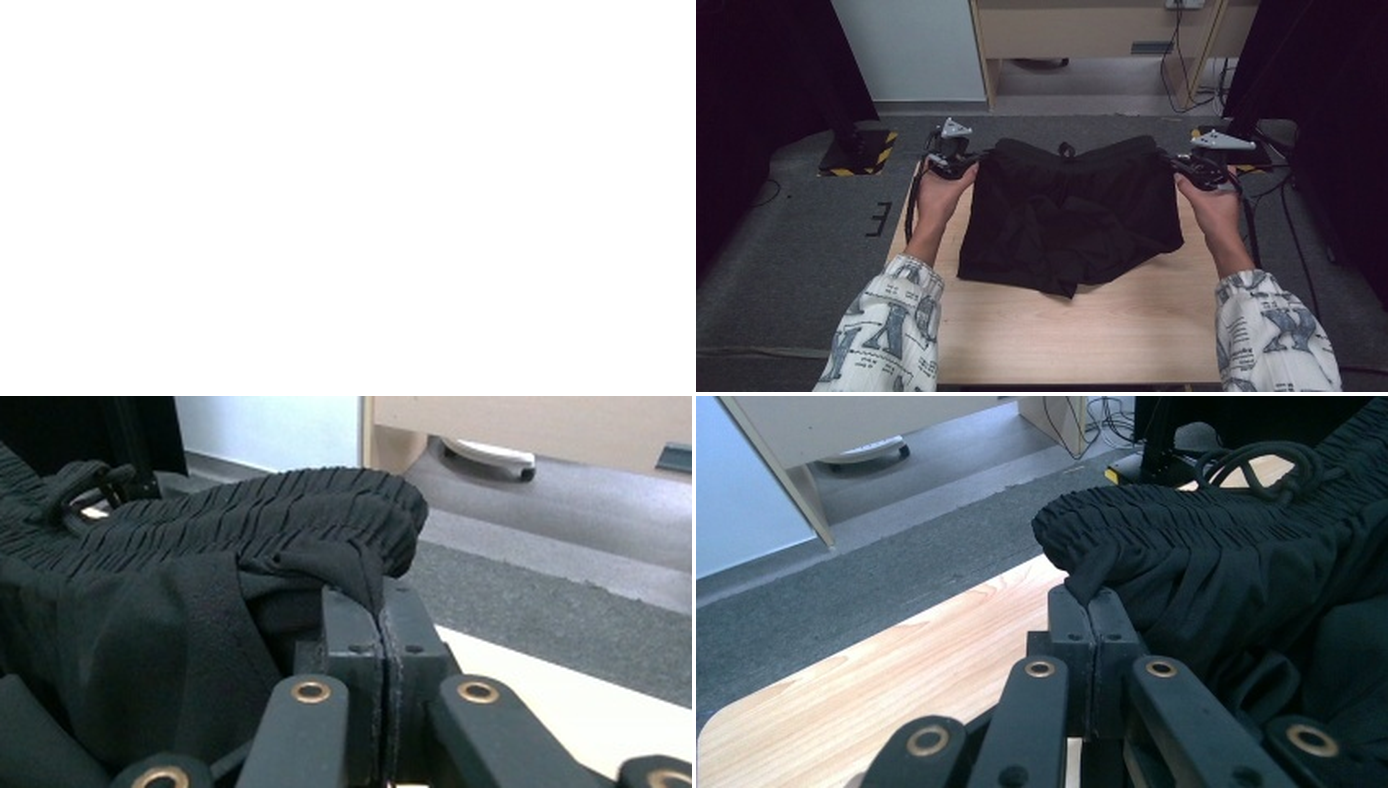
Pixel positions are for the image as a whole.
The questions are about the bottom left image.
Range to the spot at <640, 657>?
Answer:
3.8 feet, roughly.
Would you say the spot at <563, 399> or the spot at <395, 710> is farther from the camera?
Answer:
The farther one is the spot at <563, 399>.
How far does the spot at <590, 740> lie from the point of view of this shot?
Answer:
Looks like 1.1 feet.
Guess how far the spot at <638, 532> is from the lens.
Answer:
Looks like 5.1 feet.
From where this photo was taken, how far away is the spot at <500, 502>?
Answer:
That's 5.6 feet.
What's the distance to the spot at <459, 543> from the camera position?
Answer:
The camera is 5.0 feet from the spot at <459, 543>.
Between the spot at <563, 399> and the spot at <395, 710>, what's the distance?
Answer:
It's about 4.4 feet.
